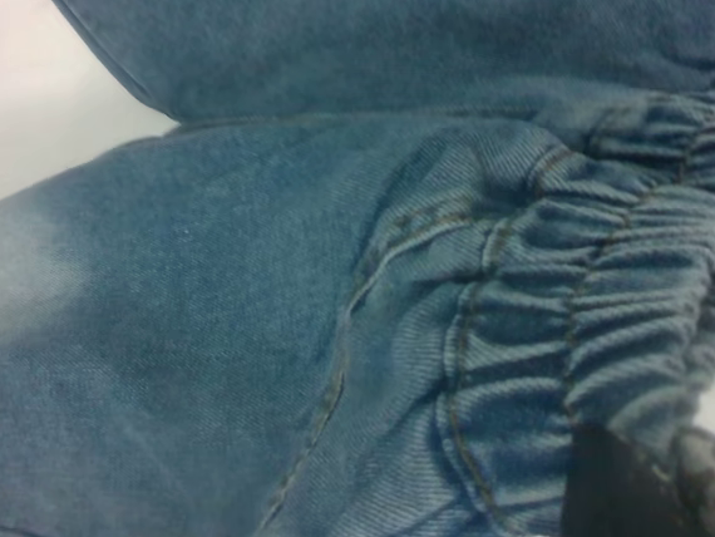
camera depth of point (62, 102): 43 cm
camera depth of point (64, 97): 43 cm
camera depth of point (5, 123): 46 cm
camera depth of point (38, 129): 45 cm
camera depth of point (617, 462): 11 cm
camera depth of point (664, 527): 9 cm
